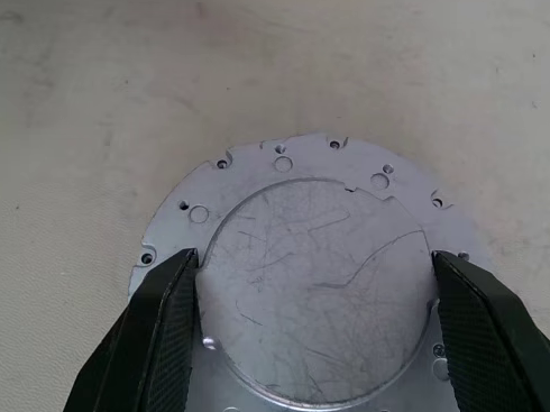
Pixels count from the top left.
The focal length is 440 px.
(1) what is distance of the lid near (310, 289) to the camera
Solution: 100 mm
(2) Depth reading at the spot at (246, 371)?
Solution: 93 mm
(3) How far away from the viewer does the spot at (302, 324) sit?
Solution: 97 mm
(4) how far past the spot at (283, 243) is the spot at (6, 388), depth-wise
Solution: 25 mm
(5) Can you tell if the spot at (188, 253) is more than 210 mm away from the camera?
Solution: no
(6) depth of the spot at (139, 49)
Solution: 180 mm
